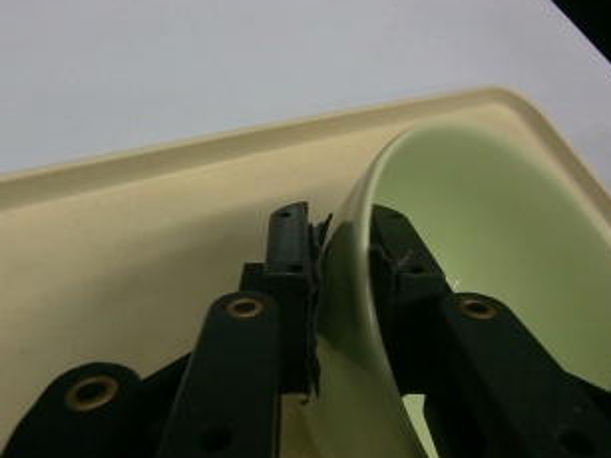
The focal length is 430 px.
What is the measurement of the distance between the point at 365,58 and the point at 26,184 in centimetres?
21.5

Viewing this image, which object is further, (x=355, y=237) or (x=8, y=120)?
(x=8, y=120)

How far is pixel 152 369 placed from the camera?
0.142 meters

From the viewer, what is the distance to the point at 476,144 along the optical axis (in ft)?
0.556

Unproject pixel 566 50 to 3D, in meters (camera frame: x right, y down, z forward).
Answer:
(0.250, -0.171, 0.418)

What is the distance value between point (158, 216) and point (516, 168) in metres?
0.145

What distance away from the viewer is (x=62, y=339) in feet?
0.447

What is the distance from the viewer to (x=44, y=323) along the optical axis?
0.137 meters

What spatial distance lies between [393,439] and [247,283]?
3.9 centimetres

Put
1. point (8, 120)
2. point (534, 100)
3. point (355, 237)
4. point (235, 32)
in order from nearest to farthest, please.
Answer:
point (355, 237)
point (8, 120)
point (235, 32)
point (534, 100)

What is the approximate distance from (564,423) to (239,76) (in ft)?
0.717

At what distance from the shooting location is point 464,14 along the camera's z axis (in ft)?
1.223

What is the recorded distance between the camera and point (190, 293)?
0.160m

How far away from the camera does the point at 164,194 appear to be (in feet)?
0.578

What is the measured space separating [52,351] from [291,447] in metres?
0.083

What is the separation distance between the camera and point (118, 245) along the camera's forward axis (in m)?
0.158

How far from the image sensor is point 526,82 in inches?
13.93

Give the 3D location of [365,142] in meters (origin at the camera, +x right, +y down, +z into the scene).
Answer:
(0.033, -0.048, 0.239)

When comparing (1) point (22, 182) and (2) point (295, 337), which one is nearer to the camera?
(2) point (295, 337)

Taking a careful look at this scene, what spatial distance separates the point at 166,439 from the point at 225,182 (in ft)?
0.493

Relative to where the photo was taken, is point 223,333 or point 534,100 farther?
point 534,100

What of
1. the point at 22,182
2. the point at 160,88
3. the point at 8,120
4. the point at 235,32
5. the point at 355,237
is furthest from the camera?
the point at 235,32

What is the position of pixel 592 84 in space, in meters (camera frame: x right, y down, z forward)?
(0.265, -0.134, 0.403)
